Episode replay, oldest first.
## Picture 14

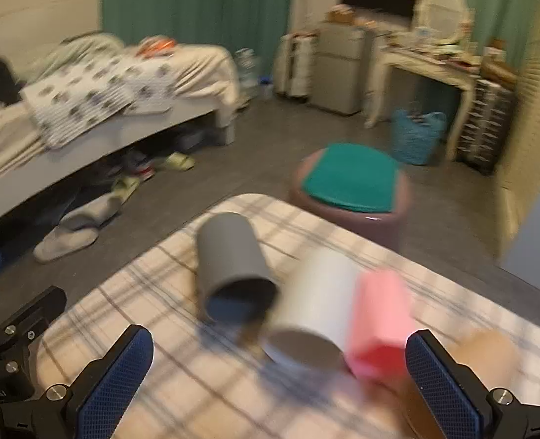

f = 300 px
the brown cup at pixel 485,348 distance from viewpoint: 18.3 centimetres
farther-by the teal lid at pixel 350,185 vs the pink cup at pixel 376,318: 37.5 centimetres
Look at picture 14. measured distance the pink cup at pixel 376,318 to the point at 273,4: 348.9 centimetres
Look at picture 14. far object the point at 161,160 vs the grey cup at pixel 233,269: The point at 161,160
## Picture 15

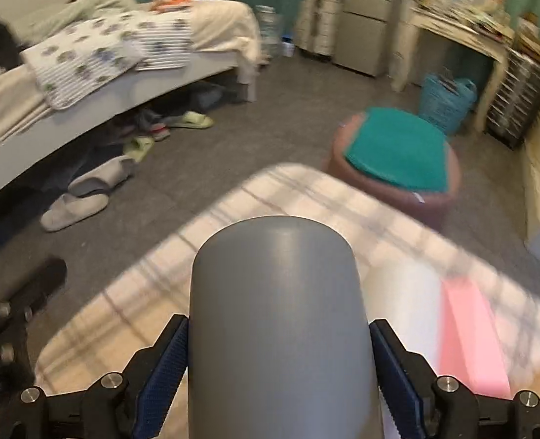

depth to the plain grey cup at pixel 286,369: 8.3 centimetres
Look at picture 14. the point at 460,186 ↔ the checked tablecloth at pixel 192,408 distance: 207.2 centimetres
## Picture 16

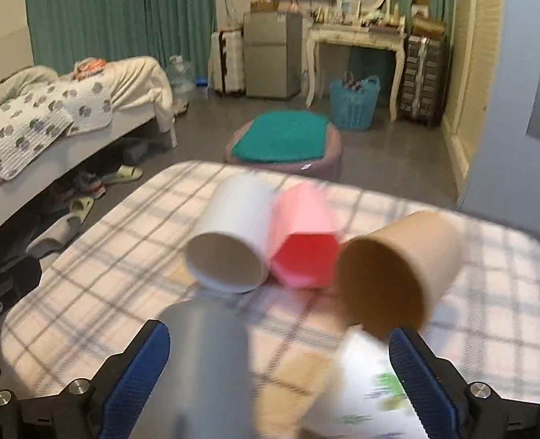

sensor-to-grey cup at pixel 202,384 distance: 13.8 centimetres
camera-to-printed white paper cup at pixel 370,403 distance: 12.6 centimetres
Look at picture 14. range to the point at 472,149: 188.8 centimetres
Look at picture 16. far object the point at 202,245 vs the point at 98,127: The point at 98,127
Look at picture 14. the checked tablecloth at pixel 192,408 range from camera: 21.3 centimetres
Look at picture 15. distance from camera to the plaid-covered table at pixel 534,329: 21.9 centimetres
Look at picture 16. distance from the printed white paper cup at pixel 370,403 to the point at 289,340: 10.5 centimetres
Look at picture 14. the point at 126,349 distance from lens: 8.6 centimetres
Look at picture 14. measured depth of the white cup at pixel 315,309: 22.4 centimetres
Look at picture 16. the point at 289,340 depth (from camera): 22.5 centimetres
